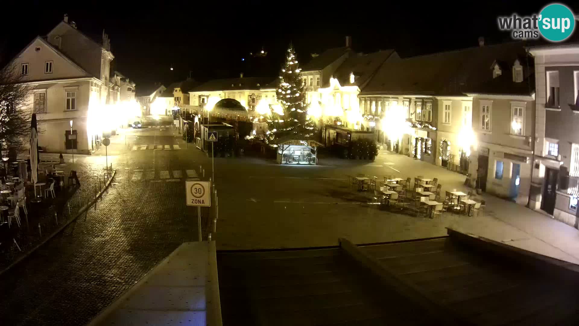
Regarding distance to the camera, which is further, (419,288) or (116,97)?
(116,97)

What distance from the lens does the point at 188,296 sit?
23.3ft

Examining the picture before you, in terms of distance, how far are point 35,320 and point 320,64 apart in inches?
2262

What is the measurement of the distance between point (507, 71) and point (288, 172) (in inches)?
582

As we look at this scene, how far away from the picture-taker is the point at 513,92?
939 inches

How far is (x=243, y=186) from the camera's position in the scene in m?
26.1

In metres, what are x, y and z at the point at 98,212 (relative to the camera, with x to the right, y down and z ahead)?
(-7.91, 2.05, 19.41)

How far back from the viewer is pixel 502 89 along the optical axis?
25.2 meters

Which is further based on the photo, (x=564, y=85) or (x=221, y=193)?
(x=221, y=193)

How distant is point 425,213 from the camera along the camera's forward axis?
20.6m

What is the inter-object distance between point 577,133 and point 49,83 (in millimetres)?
36842

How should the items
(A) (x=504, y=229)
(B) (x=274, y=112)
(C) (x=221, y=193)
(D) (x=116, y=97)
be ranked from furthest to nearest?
(D) (x=116, y=97) → (B) (x=274, y=112) → (C) (x=221, y=193) → (A) (x=504, y=229)

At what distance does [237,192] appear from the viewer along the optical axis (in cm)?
2445

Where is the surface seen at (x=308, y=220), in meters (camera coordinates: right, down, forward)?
(0.76, 2.32, 18.94)

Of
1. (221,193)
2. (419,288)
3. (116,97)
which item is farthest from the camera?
(116,97)

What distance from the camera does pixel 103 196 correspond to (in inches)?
888

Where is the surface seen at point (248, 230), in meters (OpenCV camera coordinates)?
(-1.52, 2.48, 17.20)

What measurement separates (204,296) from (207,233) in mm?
9226

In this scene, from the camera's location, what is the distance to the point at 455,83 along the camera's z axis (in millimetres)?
35344

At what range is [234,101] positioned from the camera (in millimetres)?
65375

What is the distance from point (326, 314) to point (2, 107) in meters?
22.5

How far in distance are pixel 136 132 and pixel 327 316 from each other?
6177 cm

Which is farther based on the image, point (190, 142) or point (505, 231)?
point (190, 142)
